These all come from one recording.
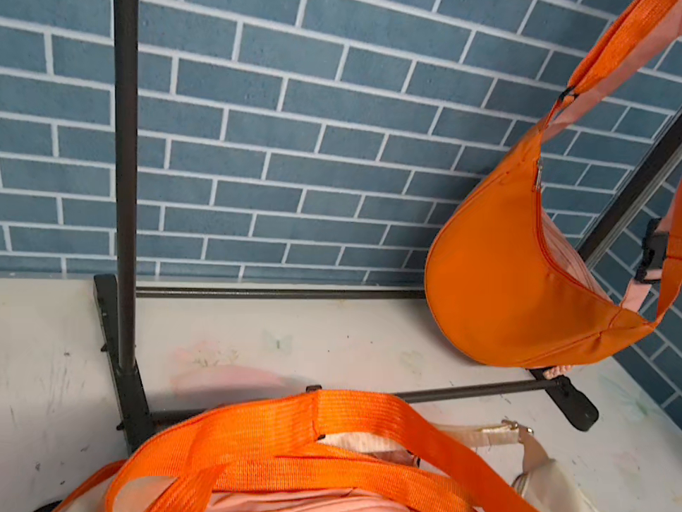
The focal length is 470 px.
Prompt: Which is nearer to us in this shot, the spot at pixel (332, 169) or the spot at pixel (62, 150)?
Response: spot at pixel (62, 150)

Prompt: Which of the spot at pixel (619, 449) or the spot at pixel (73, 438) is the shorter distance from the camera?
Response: spot at pixel (73, 438)

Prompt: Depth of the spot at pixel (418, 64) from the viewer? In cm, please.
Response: 63

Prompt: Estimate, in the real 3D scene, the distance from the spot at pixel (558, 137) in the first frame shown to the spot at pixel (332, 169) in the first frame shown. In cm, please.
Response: 36

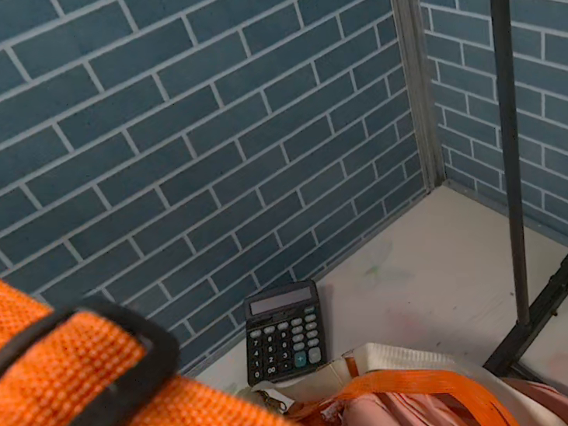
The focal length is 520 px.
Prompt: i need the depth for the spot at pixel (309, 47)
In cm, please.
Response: 80

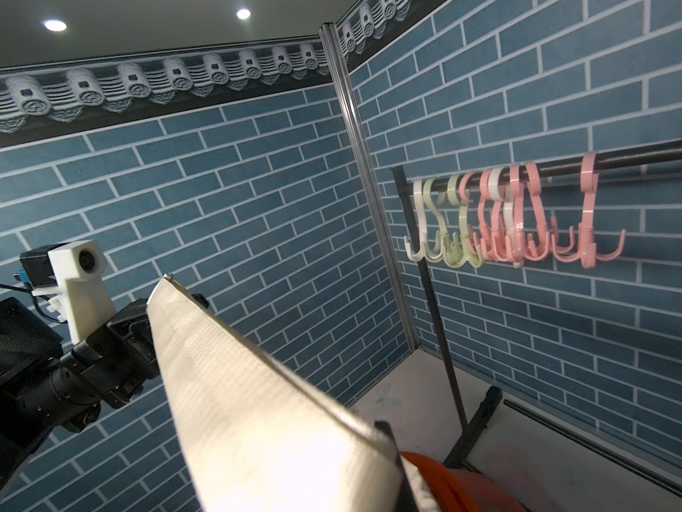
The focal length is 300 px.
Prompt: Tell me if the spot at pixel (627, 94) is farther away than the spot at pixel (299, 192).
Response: No.

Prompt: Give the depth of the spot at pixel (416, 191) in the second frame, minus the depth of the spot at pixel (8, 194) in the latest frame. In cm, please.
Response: 45

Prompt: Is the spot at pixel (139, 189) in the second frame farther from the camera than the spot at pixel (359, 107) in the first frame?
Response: Yes.

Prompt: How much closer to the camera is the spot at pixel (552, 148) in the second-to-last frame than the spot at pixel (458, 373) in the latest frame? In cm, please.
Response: 15

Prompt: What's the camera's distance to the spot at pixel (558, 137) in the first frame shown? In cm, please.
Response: 80

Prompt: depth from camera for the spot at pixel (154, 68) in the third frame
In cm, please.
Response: 64

